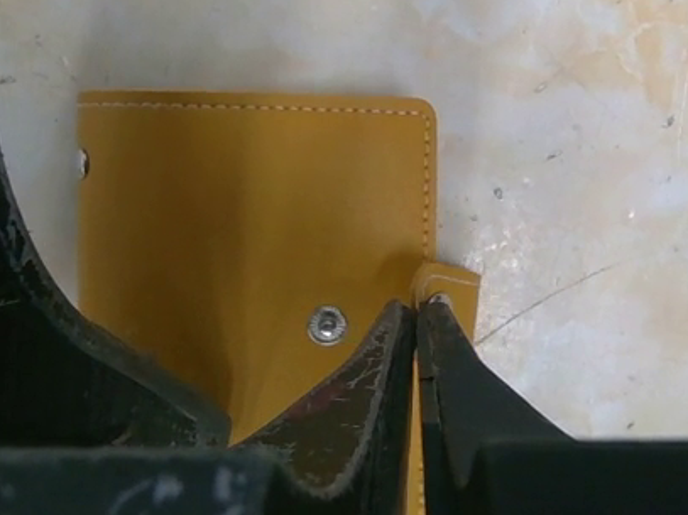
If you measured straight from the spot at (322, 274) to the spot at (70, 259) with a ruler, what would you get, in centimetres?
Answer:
6.0 centimeters
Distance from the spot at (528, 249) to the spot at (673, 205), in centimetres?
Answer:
4.2 centimeters
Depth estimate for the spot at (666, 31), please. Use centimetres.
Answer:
18.1 centimeters
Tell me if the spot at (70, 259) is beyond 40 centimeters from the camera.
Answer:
No
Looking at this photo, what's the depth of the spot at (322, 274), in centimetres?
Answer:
16.5 centimeters
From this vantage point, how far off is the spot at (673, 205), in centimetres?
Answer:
18.5 centimeters
